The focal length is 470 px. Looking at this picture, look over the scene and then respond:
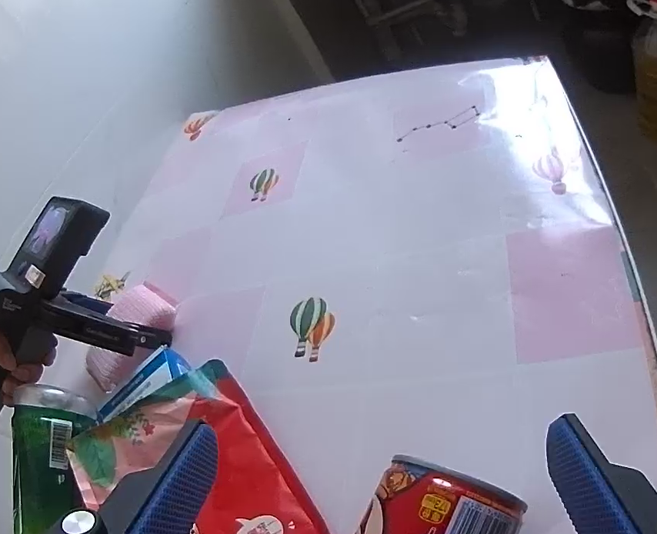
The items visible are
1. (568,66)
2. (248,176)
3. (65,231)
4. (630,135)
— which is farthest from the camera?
(568,66)

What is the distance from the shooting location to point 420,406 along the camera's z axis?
245 mm

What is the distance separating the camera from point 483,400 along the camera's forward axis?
9.02 inches

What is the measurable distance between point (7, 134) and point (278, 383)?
49.9 centimetres

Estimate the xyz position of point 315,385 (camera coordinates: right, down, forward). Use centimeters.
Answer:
(-0.9, 7.4, 29.0)

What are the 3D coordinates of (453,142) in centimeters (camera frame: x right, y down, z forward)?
(10.3, -10.6, 37.7)

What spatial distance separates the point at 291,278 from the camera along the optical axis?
365 millimetres

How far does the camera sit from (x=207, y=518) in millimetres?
240

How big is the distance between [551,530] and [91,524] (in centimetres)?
18.9

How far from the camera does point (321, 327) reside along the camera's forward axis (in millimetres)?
318

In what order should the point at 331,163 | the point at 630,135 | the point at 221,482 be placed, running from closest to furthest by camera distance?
the point at 221,482
the point at 331,163
the point at 630,135

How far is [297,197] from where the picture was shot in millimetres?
434

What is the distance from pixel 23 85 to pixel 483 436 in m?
0.671

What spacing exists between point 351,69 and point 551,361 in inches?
51.05

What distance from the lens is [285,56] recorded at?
1111 millimetres

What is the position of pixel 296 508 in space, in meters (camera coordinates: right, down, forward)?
(-0.021, 0.132, 0.235)

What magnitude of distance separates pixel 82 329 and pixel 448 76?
1.373 feet

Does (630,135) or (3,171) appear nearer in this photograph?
(3,171)

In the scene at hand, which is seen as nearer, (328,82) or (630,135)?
(630,135)

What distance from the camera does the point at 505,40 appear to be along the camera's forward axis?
132.9 cm

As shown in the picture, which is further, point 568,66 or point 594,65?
point 568,66

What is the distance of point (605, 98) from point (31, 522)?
1.322 metres

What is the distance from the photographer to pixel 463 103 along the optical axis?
408 millimetres
